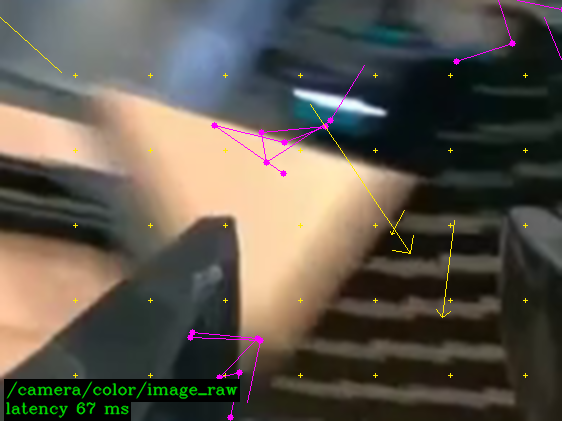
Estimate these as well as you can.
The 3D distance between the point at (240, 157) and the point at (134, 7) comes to 212.3 cm.
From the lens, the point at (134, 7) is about 303.6 cm away.
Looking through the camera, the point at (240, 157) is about 105.2 cm away.
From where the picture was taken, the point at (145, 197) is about 84.4 cm away.
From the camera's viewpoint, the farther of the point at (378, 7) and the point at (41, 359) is the point at (378, 7).
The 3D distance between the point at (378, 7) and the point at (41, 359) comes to 357.6 cm.
